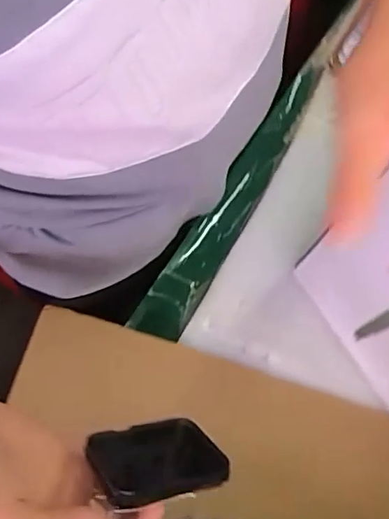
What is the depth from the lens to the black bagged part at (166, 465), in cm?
33.4
